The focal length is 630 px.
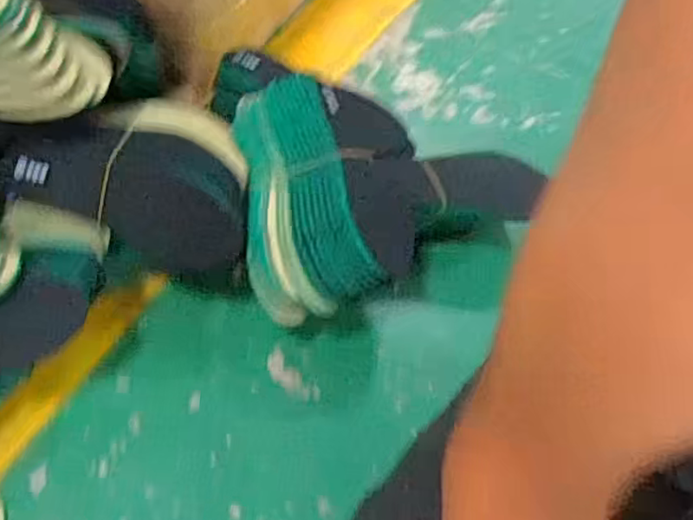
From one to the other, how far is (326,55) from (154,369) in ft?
1.975

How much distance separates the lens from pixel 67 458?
584 millimetres

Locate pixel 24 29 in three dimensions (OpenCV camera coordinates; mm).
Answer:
(-294, -211, 553)

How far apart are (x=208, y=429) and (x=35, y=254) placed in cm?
24.5

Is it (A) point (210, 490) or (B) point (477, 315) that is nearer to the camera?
(A) point (210, 490)

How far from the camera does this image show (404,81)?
94.2 centimetres

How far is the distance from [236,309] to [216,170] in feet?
0.503

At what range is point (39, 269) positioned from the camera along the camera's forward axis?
59.1 centimetres

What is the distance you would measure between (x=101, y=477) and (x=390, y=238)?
40.4cm

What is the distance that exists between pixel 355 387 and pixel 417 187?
247 mm

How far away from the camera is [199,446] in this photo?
1.995ft

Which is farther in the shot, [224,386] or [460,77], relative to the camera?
[460,77]

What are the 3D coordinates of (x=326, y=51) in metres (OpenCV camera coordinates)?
(-0.034, -0.332, 1.015)

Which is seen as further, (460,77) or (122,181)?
(460,77)

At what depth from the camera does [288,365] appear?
0.665m

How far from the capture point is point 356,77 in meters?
0.928

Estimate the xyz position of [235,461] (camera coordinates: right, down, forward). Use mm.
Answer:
(-109, 198, 604)

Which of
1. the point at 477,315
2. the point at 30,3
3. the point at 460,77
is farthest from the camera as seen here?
the point at 460,77

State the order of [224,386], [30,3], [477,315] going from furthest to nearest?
[477,315], [224,386], [30,3]

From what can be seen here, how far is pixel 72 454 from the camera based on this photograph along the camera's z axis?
587 mm

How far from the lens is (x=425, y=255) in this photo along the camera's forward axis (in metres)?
0.749

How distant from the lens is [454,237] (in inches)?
29.73

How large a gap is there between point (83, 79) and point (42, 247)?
0.168 metres
